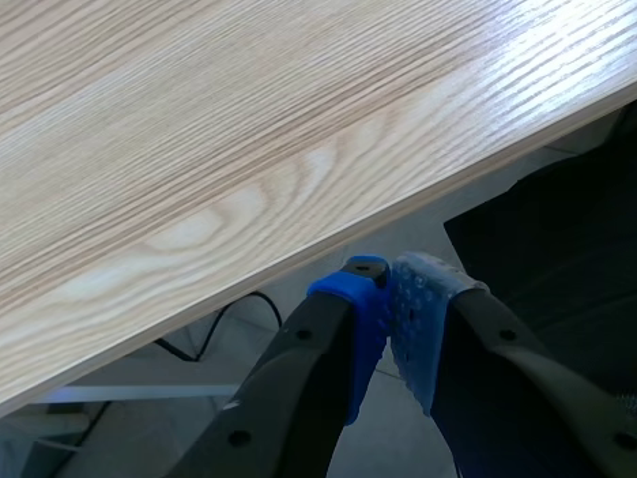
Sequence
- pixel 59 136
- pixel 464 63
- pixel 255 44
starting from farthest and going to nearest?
pixel 59 136 → pixel 255 44 → pixel 464 63

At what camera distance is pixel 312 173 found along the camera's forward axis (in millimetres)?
205

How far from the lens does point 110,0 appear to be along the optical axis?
26.2 cm

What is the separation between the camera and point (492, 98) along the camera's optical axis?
7.43 inches

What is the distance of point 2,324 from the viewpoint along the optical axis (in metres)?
0.24

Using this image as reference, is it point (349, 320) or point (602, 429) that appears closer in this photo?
point (602, 429)

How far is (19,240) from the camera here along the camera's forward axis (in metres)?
0.24

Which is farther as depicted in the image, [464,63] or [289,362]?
[464,63]

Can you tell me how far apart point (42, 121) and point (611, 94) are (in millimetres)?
242

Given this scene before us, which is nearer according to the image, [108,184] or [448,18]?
[448,18]

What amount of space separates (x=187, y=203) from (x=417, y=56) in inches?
4.22

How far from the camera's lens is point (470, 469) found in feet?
0.30

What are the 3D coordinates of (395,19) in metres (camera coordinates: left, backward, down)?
(-0.030, -0.209, -0.085)

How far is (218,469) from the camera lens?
0.205ft

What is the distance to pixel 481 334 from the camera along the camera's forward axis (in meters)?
0.09

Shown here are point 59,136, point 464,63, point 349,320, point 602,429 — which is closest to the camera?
point 602,429

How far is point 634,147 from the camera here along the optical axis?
379mm

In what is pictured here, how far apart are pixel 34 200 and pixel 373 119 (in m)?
0.16

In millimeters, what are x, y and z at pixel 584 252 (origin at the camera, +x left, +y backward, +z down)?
(-190, -371, 10)

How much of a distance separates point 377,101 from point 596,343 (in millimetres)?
256

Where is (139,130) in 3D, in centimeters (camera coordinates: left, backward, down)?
(7.7, -23.8, -4.7)

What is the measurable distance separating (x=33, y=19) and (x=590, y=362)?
388 millimetres
